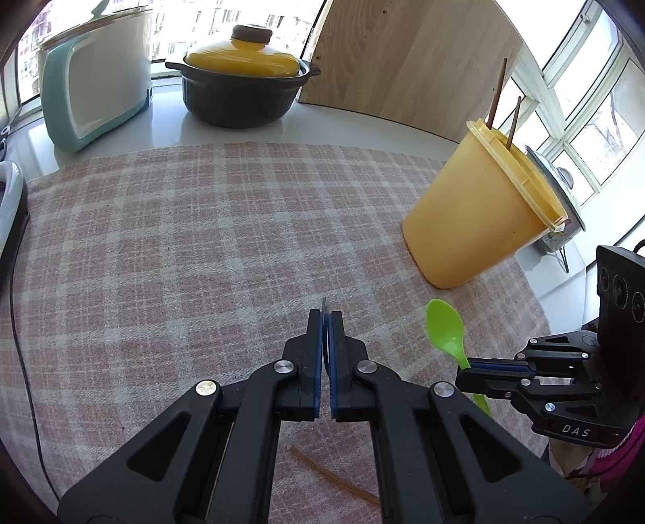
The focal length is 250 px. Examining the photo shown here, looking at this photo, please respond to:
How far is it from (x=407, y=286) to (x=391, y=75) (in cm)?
38.9

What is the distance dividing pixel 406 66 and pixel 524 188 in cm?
38.4

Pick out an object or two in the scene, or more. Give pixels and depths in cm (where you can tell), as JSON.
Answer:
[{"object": "pink plaid cloth", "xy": [182, 242], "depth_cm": 16.5}, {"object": "teal rice cooker", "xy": [93, 85]}, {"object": "yellow lid", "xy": [242, 59], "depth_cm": 19.1}, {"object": "spoon", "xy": [444, 327], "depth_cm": 14.2}, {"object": "fork", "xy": [323, 301]}, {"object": "wooden board", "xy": [403, 61], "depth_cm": 33.5}]

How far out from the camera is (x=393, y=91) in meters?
0.390

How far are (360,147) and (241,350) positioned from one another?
0.303 m

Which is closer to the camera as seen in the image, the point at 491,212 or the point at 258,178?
the point at 491,212

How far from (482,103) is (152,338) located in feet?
2.606

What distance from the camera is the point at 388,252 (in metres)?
0.234

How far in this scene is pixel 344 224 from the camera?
0.765 feet

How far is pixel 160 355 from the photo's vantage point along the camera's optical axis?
4.76 inches

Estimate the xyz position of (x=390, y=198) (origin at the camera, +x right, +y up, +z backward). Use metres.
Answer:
(0.080, 0.068, -0.285)

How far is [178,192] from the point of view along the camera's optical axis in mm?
186

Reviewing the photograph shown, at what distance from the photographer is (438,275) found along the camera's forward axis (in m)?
0.220

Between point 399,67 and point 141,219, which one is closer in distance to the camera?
point 141,219

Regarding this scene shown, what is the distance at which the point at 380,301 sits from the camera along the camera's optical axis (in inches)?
7.94

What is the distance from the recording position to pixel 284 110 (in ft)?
0.911

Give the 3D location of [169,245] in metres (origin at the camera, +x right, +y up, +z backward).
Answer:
(-0.115, 0.007, -0.160)

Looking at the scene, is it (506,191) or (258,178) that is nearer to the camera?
(506,191)
